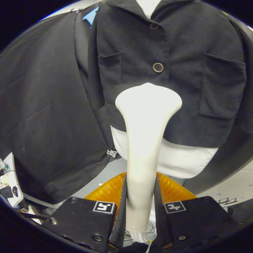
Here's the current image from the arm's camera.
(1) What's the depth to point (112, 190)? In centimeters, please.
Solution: ~9.5 cm
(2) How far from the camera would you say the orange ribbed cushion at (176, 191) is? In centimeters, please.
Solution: ~8.2 cm
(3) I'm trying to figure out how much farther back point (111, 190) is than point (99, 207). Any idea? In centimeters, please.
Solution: ~3.4 cm
